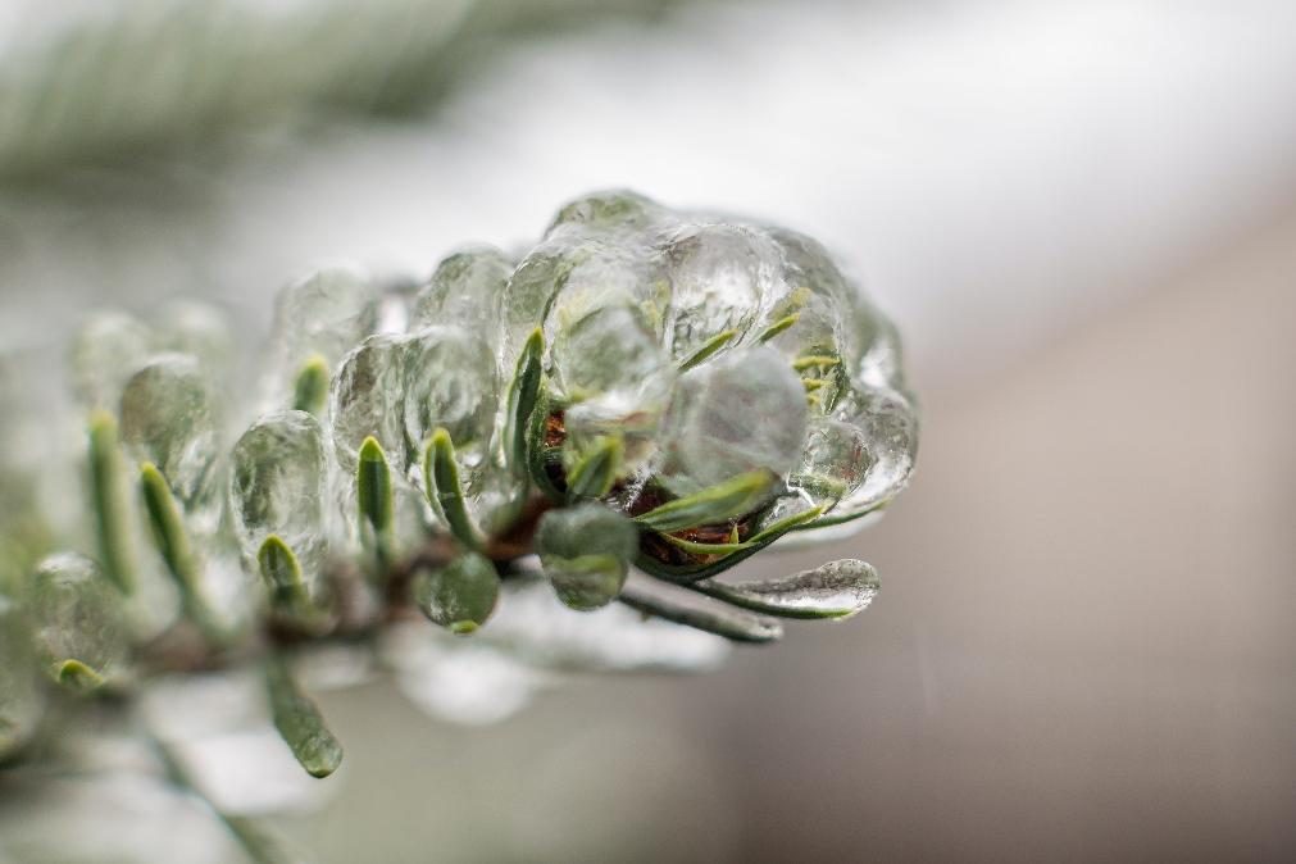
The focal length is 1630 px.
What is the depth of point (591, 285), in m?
0.090
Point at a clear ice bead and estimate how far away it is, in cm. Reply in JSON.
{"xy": [281, 487], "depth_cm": 9.4}
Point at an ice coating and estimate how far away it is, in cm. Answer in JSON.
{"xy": [718, 313], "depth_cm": 9.4}
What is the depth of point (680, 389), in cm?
8.8
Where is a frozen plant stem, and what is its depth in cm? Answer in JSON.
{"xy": [473, 464], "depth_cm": 9.6}
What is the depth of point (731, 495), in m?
0.087
